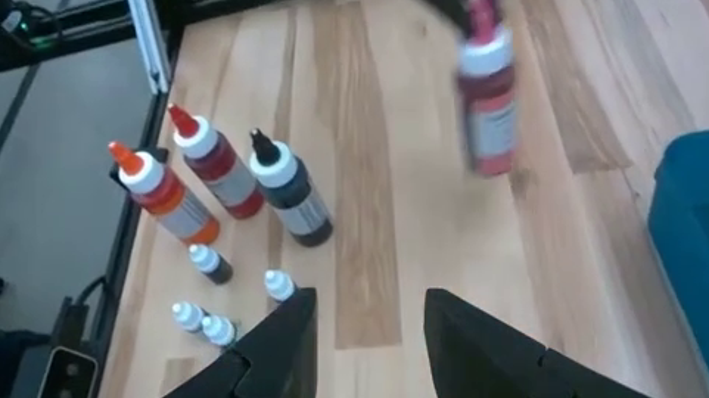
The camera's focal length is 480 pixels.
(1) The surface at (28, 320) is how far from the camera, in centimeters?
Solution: 142cm
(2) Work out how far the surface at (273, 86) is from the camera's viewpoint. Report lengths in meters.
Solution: 0.48m
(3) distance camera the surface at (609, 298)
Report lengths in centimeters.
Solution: 30cm
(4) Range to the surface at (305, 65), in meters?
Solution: 0.49m
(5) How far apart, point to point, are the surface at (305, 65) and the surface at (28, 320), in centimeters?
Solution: 145cm
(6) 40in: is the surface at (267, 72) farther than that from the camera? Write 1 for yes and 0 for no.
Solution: 0
